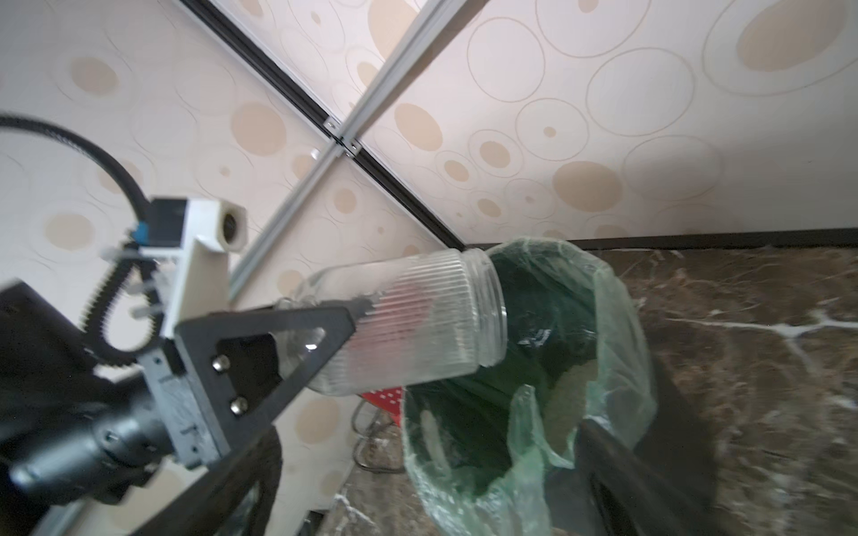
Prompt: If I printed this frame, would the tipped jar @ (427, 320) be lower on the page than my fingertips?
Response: no

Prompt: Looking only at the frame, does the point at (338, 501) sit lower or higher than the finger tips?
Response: lower

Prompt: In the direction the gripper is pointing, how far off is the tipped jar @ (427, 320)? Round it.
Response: 0.08 m

